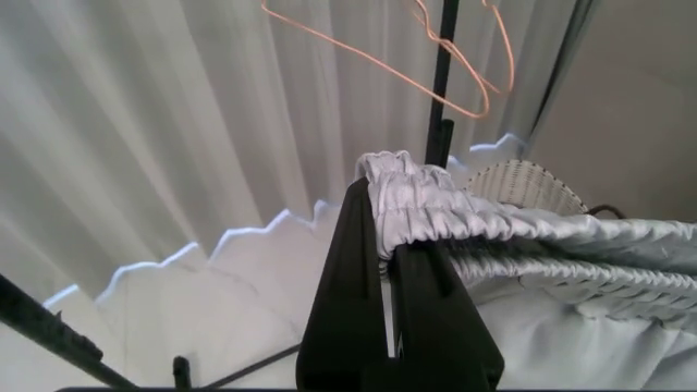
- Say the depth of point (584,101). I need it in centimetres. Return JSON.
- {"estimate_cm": 131.4}
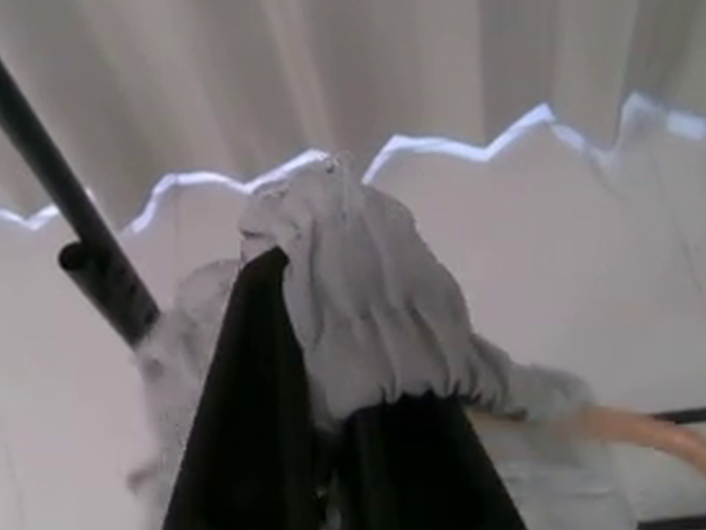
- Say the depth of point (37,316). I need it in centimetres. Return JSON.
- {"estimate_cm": 142.9}
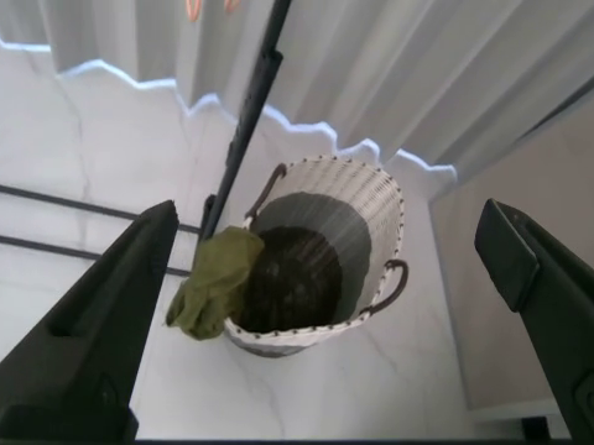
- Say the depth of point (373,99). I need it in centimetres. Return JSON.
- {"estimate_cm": 136.6}
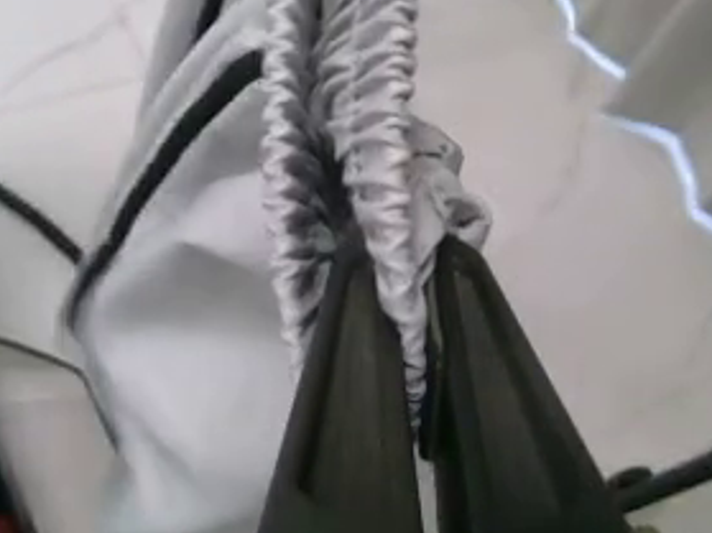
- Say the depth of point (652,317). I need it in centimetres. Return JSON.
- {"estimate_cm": 132.5}
